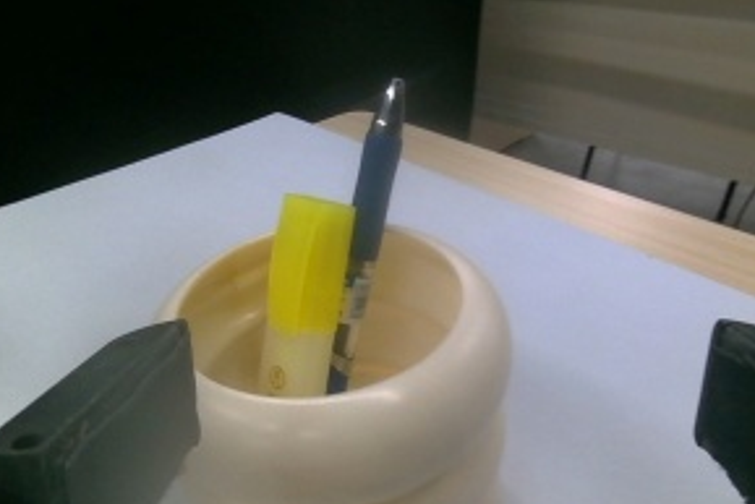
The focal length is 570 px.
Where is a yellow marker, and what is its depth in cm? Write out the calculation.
Location: (314, 220)
Edges: (270, 292), (337, 303)
Size in pixels = √((337 - 270)² + (303 - 292)²) = 68 px
Actual size ≈ 2.0 cm
Distance = focal length · actual size / size in pixels = 570 · 2.0 / 68 = 16.8 cm
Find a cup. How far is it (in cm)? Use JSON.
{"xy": [343, 481], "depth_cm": 12.8}
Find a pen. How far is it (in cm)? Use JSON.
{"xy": [380, 155], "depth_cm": 17.2}
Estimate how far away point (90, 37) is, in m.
0.747
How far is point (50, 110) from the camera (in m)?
0.743
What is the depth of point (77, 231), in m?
0.401
